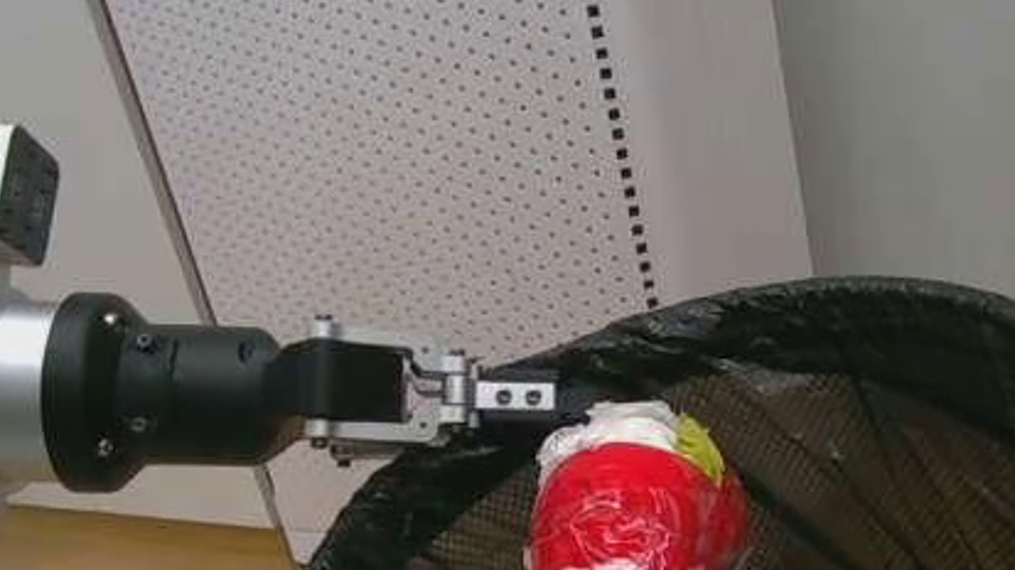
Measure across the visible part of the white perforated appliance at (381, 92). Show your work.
Actual size ≈ 60.3 cm
Opposite edges: (136, 92), (782, 92)
Apparent size = 782 - 136 = 646 px
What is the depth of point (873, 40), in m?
1.029
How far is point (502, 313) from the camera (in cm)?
78.8
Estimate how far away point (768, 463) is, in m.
0.336
